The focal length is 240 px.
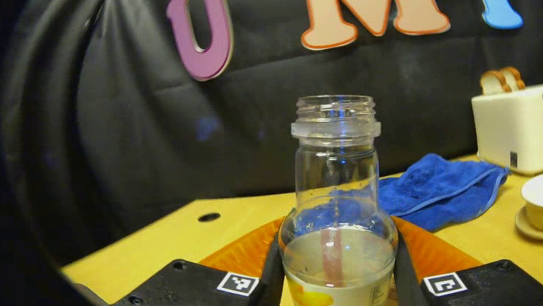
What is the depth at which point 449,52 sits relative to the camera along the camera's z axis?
369 mm

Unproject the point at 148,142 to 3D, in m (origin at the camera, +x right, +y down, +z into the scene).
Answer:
(-0.394, -0.020, 0.663)

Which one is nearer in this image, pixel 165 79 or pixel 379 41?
pixel 379 41

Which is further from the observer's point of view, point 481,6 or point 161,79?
point 161,79

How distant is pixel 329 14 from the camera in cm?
41.4

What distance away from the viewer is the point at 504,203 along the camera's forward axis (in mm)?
188

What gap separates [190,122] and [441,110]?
24.87 inches

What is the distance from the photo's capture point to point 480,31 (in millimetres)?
313

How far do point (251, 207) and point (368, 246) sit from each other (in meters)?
0.476

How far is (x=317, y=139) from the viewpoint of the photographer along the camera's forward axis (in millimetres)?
90

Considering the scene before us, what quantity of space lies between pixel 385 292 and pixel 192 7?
2.445 ft

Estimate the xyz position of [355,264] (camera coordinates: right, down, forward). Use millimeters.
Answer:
(32, 56, 87)

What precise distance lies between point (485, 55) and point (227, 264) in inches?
25.66

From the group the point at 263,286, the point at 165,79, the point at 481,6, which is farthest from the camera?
the point at 165,79

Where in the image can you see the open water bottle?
(337, 234)

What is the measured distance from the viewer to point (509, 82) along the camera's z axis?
238mm

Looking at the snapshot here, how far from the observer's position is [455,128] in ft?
1.355

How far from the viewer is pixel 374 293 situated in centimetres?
8.8
